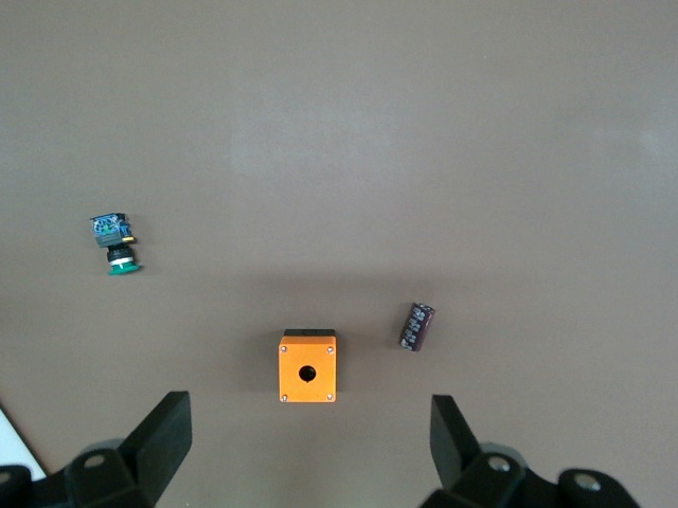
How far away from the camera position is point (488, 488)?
96 mm

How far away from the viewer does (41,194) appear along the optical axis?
1.779 ft

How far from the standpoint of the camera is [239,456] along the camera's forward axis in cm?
60.4

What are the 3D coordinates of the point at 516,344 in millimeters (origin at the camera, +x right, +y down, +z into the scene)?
(250, 127, 585)

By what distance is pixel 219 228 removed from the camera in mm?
553

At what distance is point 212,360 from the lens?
1.905 ft

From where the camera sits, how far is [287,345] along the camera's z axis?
51.6 cm

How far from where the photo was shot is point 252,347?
57.9cm

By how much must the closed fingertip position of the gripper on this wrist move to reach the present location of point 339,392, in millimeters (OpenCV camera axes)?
(8, 138, 428)

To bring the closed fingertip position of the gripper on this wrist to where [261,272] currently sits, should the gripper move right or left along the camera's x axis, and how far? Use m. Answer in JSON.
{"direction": "left", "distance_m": 0.100}

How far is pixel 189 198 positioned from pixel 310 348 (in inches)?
10.10

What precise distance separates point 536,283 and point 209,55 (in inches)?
21.01

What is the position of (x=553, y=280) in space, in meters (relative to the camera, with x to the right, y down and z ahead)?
(0.297, 0.036, 0.572)

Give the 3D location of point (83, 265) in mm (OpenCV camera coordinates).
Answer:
(-354, 13, 557)

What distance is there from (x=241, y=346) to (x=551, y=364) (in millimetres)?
447

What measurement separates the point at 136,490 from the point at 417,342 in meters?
0.486

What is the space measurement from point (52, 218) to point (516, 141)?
2.069 ft

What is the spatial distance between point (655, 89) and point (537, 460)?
21.58 inches

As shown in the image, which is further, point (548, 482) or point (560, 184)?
point (560, 184)

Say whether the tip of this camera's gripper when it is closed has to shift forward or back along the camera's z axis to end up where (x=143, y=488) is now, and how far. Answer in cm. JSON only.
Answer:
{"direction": "back", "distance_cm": 4.8}

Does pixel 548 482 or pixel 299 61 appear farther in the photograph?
pixel 299 61

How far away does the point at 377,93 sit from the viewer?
1.740 ft

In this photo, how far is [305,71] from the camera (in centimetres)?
52.5

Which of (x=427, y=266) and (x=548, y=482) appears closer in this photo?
(x=548, y=482)

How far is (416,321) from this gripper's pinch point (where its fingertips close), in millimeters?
405
